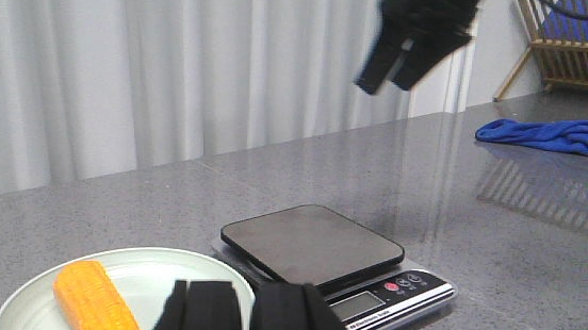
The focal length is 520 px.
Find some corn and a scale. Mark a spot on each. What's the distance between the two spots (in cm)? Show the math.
Corn: at (96, 312), depth ≈ 38.4 cm
Scale: at (376, 289), depth ≈ 45.0 cm
Difference in the image plane ≈ 22.1 cm
Depth difference = 45.0 − 38.4 = 6.6 cm
Distance = √(difference in the image plane² + depth difference²) = √(22.1² + 6.6²) = 23.1 cm
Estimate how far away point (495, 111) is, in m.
1.236
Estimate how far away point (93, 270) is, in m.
0.426
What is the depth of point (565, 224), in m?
0.634
